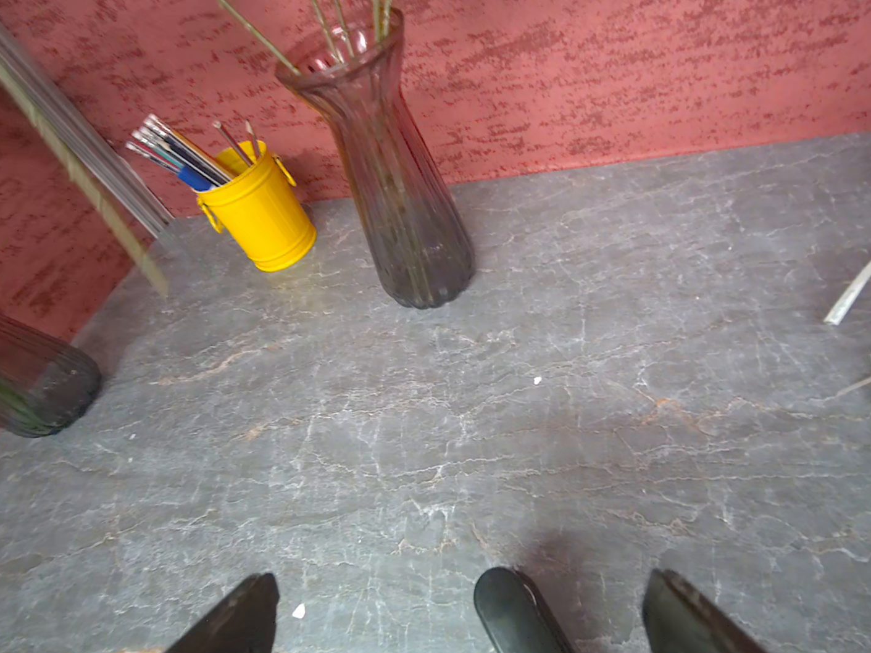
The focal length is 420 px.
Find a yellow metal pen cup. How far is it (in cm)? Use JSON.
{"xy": [254, 207], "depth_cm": 48.1}
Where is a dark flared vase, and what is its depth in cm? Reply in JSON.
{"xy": [419, 242], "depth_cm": 37.0}
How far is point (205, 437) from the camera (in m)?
0.413
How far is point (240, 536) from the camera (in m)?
0.342
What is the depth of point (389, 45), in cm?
27.4
